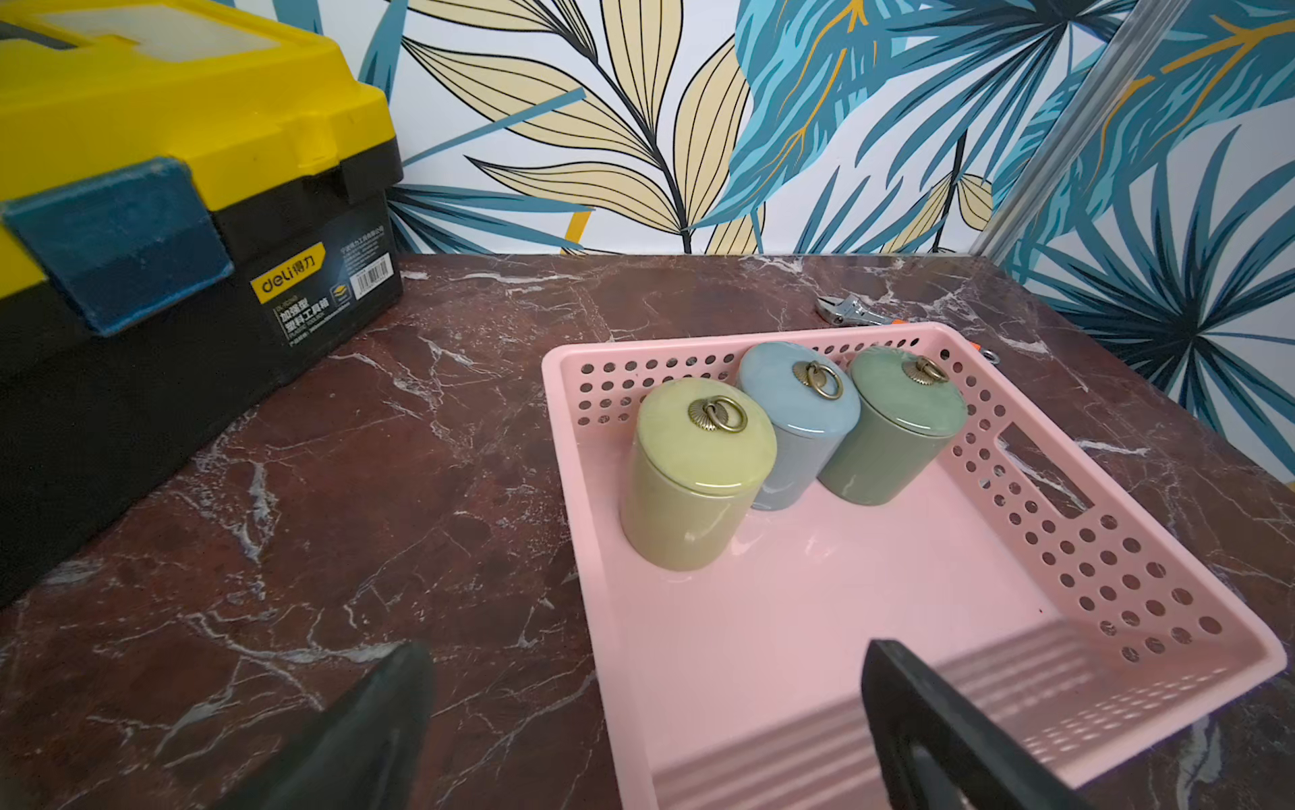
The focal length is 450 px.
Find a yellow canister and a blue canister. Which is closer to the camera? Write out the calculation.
Yellow canister: pixel (701, 477), depth ≈ 22.7 cm
Blue canister: pixel (799, 422), depth ≈ 26.8 cm
Depths: 22.7 < 26.8
Closer to the camera: yellow canister
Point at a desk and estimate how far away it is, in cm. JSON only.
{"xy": [421, 456], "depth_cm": 31.2}
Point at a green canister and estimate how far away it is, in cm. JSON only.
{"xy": [889, 427], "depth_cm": 29.2}
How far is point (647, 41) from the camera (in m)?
0.432
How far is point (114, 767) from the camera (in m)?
0.190
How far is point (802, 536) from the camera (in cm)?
31.9
